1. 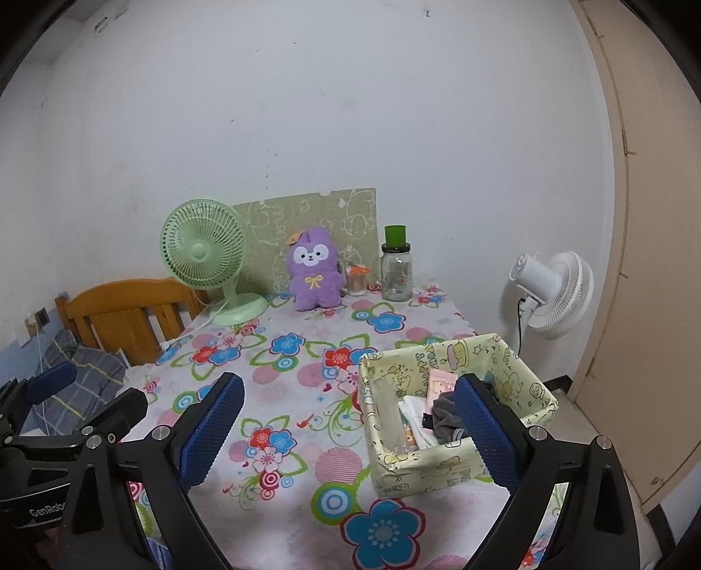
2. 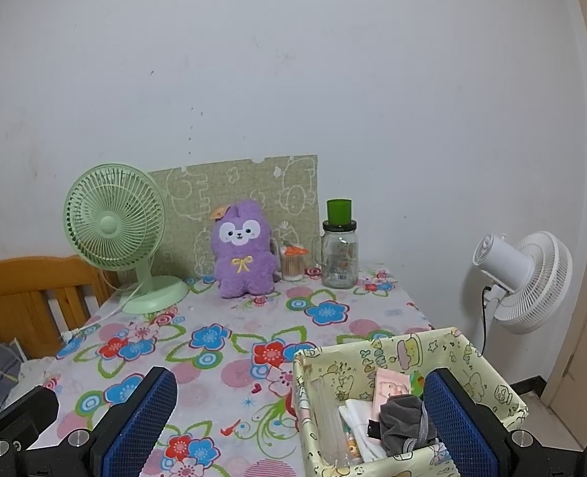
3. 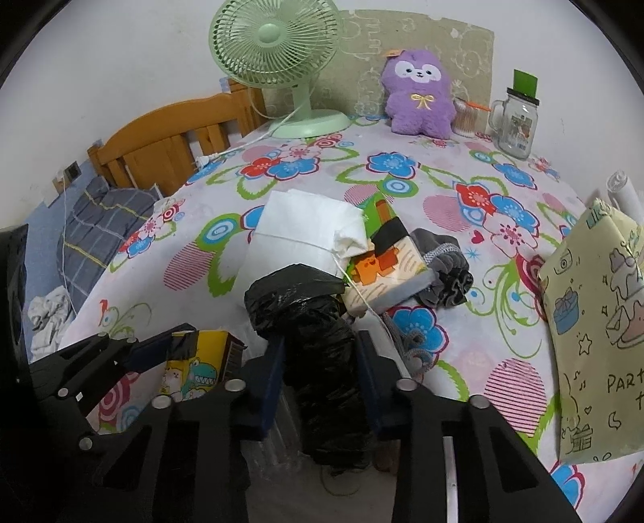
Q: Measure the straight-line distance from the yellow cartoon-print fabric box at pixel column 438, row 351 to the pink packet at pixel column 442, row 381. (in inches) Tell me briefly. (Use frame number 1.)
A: ~1.6 in
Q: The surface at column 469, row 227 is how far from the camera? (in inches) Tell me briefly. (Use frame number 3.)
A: Maybe 8.2 in.
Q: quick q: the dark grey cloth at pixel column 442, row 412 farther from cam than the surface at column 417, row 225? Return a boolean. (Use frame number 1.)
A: False
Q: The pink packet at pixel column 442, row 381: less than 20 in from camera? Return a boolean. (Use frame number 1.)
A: True
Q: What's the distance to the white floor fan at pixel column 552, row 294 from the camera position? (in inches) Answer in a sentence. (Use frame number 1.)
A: I'd say 24.6 in.
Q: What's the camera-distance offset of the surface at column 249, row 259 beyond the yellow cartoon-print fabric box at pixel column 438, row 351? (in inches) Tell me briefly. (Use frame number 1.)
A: by 17.1 in
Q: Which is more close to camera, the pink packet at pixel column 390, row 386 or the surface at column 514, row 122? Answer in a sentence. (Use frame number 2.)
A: The pink packet at pixel column 390, row 386 is nearer the lens.
